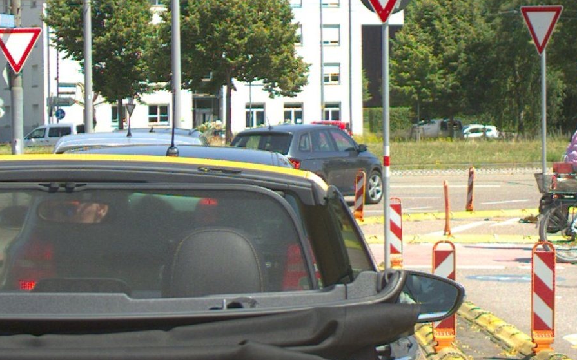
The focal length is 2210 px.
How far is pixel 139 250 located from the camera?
183 inches

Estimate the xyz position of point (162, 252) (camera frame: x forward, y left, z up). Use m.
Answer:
(4.66, 0.27, -0.15)

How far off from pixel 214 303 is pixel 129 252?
0.69 feet

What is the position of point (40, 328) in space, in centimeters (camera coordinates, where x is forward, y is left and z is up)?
(415, 47, -28)

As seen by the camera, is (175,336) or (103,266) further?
(103,266)

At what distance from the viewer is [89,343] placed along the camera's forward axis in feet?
12.5

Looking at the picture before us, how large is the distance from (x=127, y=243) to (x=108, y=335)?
83 cm

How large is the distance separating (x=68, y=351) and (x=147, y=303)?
0.82 m

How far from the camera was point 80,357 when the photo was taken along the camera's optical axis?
12.2 ft

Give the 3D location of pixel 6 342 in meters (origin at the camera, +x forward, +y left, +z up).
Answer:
(3.85, 0.49, -0.28)

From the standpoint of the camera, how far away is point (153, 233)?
4.65m

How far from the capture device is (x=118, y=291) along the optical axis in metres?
4.64

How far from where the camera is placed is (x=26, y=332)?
12.7ft

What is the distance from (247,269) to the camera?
466 centimetres

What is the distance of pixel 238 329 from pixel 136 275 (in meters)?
0.92

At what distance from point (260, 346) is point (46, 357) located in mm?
361

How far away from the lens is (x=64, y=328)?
179 inches

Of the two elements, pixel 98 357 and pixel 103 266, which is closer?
pixel 98 357

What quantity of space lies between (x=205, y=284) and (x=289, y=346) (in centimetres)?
91

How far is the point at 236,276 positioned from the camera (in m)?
4.64
